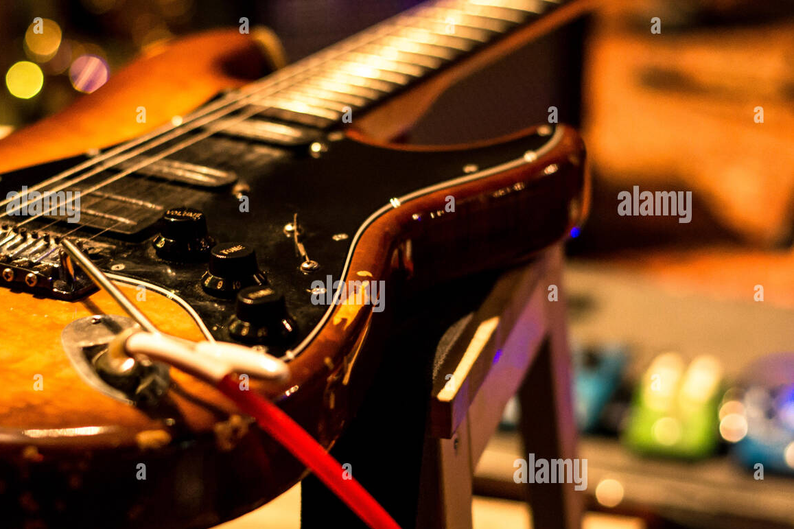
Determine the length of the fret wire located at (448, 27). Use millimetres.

It measures roughly 55 millimeters.

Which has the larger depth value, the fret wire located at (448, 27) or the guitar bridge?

The fret wire, I'd say.

